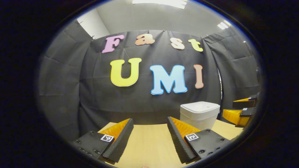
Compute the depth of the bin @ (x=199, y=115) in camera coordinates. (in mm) The bin @ (x=199, y=115) sits about 280 millimeters away.
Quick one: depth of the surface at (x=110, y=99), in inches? Roughly 27.8 inches.
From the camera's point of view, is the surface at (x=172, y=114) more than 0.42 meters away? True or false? True
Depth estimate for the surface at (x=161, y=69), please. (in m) Approximately 0.752 meters.
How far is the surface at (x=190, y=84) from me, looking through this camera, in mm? 750 millimeters from the camera.
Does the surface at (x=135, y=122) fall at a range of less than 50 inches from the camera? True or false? True
